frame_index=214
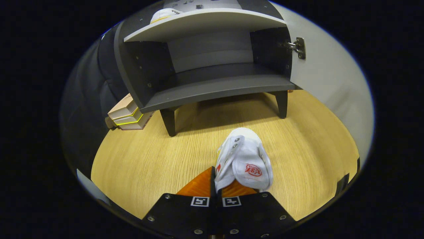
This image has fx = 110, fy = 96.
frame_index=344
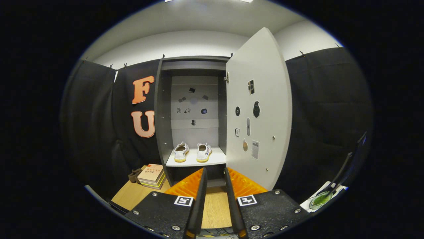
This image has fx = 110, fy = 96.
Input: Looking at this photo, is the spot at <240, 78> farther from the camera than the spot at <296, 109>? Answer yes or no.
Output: No.
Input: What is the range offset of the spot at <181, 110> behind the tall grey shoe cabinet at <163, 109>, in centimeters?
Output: Approx. 19.5 cm.
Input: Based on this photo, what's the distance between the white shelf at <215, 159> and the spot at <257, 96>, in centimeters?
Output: Approx. 43.9 cm.
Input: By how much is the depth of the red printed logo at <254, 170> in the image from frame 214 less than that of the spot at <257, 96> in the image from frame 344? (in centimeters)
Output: 16.7 cm.
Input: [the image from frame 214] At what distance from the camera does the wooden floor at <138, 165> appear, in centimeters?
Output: Approx. 21.6 cm.
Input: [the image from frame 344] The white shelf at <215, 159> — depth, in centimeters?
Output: Approx. 56.5 cm.
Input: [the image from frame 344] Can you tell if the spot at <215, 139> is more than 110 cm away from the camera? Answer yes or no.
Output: No.
